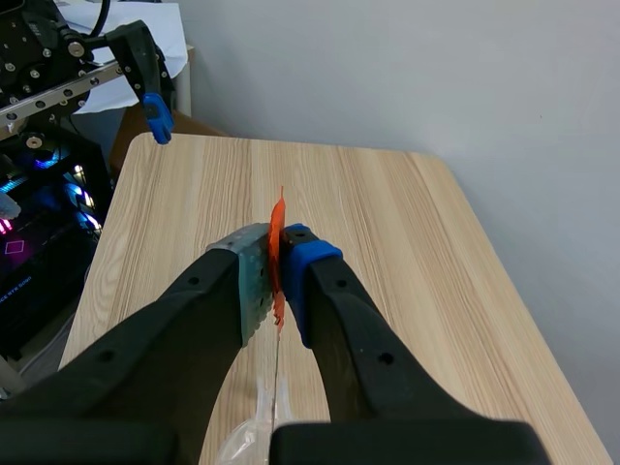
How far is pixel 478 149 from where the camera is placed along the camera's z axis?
28.38 inches

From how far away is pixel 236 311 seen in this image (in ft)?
0.33

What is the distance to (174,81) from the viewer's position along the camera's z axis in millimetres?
903

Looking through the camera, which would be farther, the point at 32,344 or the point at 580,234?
the point at 32,344

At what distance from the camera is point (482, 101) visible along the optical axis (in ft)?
2.19

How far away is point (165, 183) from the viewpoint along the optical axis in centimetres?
58.9

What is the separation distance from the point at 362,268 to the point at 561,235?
0.46 m

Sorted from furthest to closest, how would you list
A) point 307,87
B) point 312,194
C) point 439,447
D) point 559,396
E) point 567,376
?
point 567,376, point 307,87, point 312,194, point 559,396, point 439,447

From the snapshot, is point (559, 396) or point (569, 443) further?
point (559, 396)

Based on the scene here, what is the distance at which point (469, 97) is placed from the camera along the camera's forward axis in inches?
26.51

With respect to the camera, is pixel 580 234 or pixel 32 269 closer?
pixel 580 234

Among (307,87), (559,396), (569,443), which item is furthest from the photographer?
(307,87)

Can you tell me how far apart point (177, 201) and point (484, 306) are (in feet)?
1.56

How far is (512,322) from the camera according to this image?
0.53m

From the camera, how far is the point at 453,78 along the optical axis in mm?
668

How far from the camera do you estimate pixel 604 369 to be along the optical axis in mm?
891

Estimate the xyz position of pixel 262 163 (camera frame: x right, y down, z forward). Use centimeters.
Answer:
(-9.3, -11.7, 66.3)

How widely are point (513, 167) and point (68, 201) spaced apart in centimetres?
120.6

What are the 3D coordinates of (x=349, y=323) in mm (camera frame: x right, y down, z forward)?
(7, 18, 74)

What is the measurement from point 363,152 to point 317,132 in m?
0.17

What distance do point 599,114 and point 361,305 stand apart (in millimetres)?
708

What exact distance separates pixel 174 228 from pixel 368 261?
28.2 centimetres

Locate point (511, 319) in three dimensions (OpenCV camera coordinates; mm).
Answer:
(277, 126, 532)
